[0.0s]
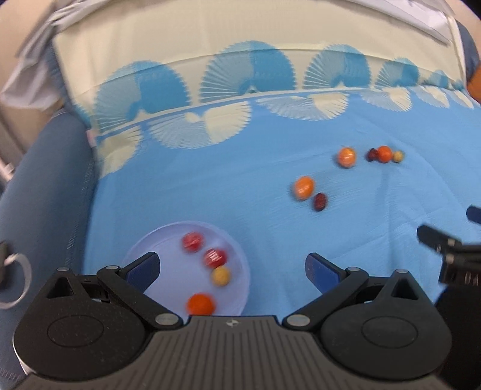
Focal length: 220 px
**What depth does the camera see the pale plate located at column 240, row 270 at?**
0.300 metres.

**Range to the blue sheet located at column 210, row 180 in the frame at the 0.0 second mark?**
0.438 metres.

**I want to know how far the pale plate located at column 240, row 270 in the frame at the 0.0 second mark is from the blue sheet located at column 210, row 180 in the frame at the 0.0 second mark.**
0.202 metres.

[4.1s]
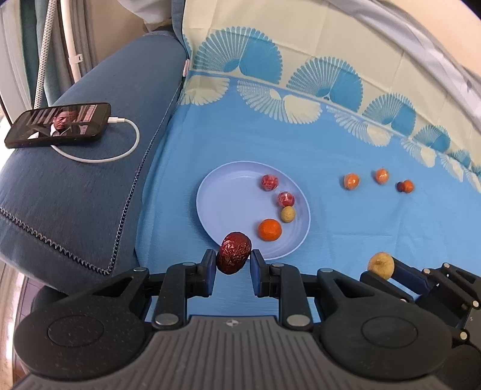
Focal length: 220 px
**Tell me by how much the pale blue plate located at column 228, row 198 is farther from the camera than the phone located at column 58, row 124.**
0.183 metres.

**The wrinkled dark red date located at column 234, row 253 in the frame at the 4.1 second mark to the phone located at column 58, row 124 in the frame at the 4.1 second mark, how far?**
0.272 metres.

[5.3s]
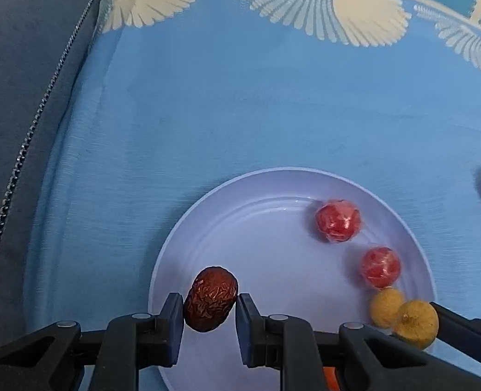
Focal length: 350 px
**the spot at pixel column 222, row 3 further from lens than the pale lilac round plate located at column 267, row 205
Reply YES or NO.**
YES.

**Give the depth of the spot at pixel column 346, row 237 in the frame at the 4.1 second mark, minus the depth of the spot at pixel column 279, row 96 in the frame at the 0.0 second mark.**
-0.186 metres.

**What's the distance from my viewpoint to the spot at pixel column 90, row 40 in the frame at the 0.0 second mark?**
0.364 metres.

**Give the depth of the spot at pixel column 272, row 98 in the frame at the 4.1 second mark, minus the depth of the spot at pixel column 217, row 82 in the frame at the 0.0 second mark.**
0.092 metres.

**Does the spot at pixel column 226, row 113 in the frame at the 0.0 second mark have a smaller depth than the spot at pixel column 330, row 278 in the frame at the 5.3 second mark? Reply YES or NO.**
NO.

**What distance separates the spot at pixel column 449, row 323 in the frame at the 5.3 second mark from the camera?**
0.143 metres.

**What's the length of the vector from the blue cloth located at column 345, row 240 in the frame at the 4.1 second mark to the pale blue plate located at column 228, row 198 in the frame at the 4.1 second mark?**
0.239 metres.

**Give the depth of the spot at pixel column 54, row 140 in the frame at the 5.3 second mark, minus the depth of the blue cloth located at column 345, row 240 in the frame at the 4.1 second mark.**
-0.125 metres.

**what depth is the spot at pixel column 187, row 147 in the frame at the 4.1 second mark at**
0.456 metres.

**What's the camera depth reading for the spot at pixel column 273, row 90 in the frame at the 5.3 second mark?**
0.327 metres.

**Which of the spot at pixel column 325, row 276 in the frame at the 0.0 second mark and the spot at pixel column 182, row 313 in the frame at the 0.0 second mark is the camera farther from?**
The spot at pixel column 182, row 313 in the frame at the 0.0 second mark.

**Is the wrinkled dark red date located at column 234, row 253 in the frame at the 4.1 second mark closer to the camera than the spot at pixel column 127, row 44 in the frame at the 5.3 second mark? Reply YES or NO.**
YES.

